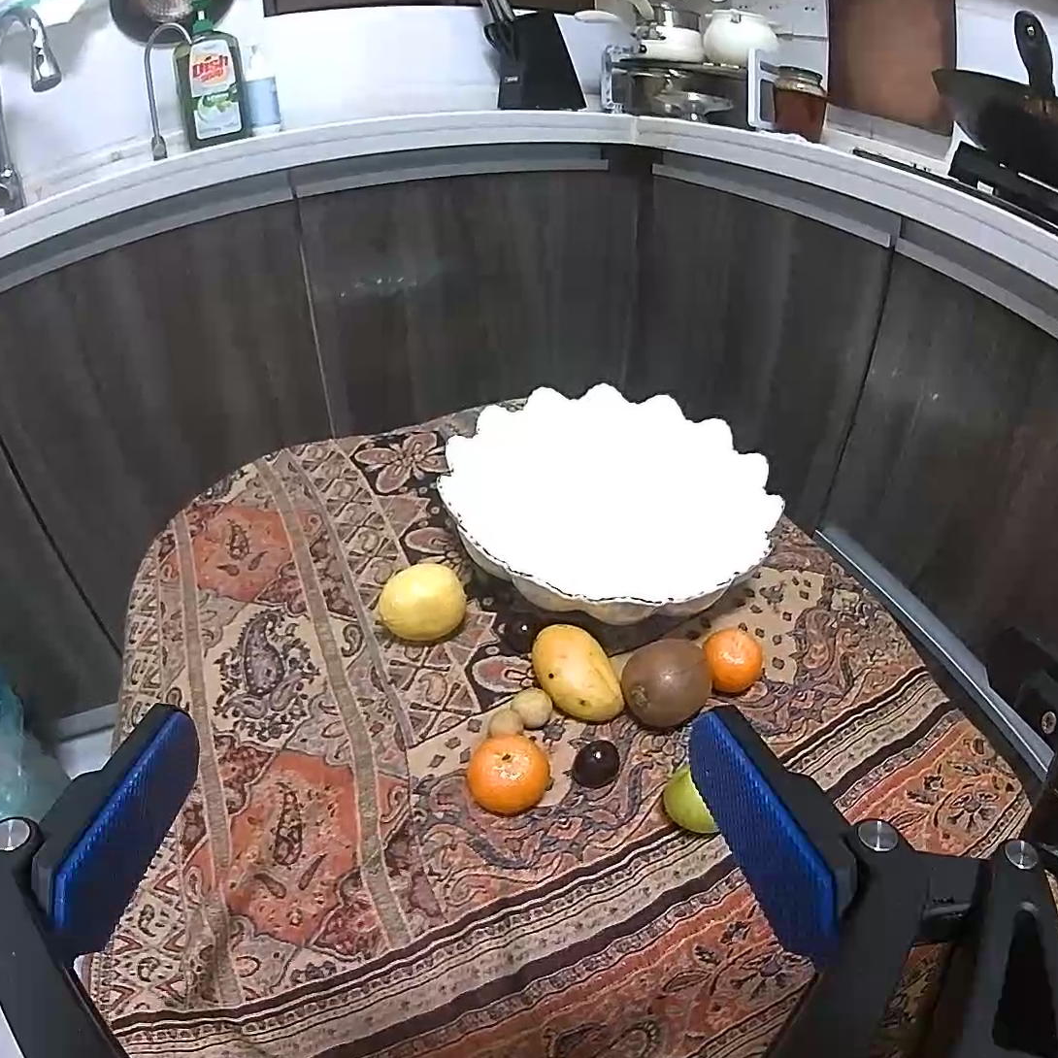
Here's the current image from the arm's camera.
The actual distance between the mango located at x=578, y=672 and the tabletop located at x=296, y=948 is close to 24 cm.
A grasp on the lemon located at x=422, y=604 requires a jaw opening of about 6 cm.
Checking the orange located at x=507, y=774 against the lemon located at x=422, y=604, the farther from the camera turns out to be the lemon.
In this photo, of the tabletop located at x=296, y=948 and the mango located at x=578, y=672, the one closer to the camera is the tabletop.
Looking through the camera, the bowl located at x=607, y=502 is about 54 cm away.
